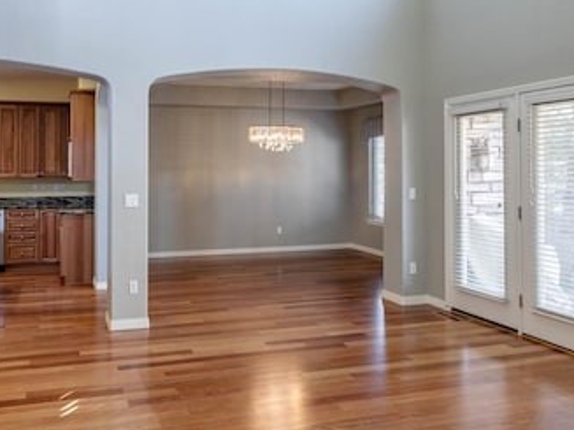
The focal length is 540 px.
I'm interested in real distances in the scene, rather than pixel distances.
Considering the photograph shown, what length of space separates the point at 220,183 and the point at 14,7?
5.12 m

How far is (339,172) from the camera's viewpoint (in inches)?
388

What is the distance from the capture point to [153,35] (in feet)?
15.2

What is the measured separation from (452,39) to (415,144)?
107 cm

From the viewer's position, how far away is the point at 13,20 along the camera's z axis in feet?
13.6

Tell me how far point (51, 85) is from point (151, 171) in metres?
2.08

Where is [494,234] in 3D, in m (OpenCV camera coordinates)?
(1.78, 0.16, 5.10)

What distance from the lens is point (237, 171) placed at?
9105 mm

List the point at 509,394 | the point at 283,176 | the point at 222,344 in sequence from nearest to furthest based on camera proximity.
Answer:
the point at 509,394, the point at 222,344, the point at 283,176

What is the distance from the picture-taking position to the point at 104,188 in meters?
5.90

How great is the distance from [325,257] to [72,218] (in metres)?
4.22

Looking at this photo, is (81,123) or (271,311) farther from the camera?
(81,123)

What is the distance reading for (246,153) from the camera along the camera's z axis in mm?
9149

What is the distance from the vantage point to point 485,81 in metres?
5.06

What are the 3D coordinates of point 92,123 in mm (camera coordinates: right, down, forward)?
(-2495, -1166, 6542)

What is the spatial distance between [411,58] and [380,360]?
3.20 meters

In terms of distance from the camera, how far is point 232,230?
9110mm

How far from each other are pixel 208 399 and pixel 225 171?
6.09 metres

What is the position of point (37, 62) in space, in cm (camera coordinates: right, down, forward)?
(-210, -129, 424)

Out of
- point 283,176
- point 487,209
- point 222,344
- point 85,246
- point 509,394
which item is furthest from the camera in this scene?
point 283,176

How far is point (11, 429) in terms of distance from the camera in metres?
2.71

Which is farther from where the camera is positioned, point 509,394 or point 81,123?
point 81,123

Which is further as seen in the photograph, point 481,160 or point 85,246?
point 85,246
